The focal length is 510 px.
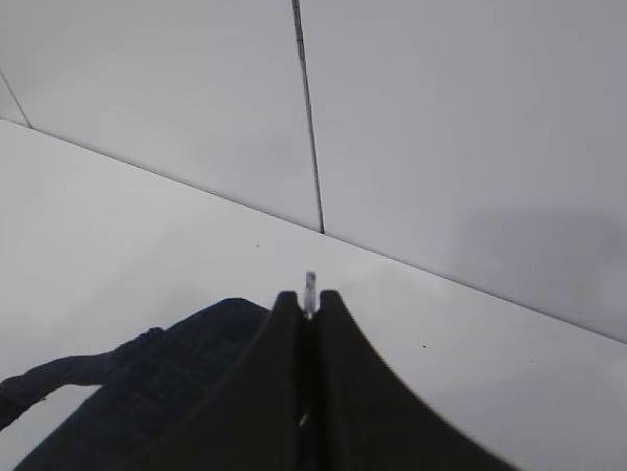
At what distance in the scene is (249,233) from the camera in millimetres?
489

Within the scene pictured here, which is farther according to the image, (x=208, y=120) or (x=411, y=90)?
(x=208, y=120)

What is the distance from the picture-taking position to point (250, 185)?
1.613 ft

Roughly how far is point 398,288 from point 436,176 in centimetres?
10.9

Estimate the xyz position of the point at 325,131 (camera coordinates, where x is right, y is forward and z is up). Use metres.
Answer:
(0.009, 0.390, 0.079)

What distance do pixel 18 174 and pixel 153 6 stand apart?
306 mm

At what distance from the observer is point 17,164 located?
601 millimetres

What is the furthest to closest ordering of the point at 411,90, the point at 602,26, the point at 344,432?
the point at 411,90 > the point at 602,26 > the point at 344,432

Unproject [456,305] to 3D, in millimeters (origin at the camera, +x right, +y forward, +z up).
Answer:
(114, 413, -56)

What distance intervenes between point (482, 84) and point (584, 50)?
0.055m

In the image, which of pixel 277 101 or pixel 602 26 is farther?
pixel 277 101

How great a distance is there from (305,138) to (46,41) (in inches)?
11.58

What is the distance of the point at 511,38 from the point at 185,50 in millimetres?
252

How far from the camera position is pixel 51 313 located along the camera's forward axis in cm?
44.2

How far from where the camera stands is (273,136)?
42.7cm

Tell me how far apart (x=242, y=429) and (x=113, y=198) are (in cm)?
51.7

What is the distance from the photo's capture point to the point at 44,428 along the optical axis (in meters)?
0.369

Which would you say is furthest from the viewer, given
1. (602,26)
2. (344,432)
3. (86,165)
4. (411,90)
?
(86,165)

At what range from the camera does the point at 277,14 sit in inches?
13.32

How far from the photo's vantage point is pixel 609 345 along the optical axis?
377 millimetres

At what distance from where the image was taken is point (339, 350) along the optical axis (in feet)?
0.295

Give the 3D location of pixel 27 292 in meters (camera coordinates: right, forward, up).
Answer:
(-0.254, 0.461, -0.050)

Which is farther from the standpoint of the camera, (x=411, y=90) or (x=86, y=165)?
(x=86, y=165)
